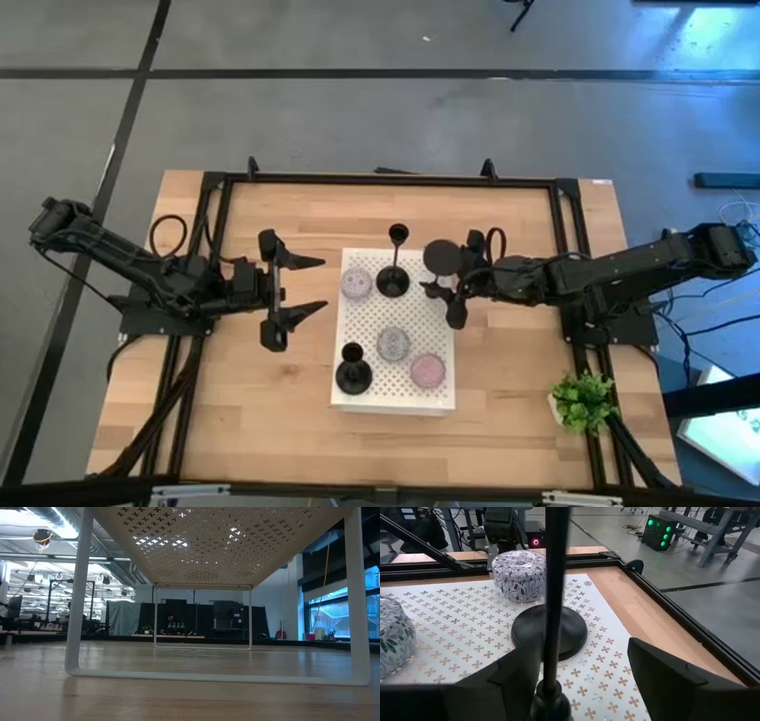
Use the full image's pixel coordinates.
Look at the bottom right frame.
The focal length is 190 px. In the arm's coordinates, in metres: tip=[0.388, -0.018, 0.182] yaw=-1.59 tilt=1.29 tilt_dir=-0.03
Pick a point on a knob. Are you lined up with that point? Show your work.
Knob: at (549, 703)
Spot straight below the gripper: (581, 688)
Error right in the picture ~ -0.019 m
Error up in the picture ~ -0.027 m
Picture right, in the arm's axes = (cos(yaw), sin(yaw)) = (cos(-1.59), sin(-1.59)) = (-0.019, -1.000)
Picture up, in the arm's axes = (-sin(yaw), cos(yaw)) = (1.000, -0.019)
Move = error right * picture right + error up * picture up = -0.019 * (-0.019, -1.000) + (-0.027) * (1.000, -0.019) = (-0.027, 0.020) m
Target = tip + move = (0.388, -0.018) + (-0.027, 0.020) = (0.361, 0.002) m
Length of the move = sqrt((-0.027)**2 + 0.020**2) = 0.034 m
Lined up (within 0.02 m)? 0.034 >= 0.02, so no
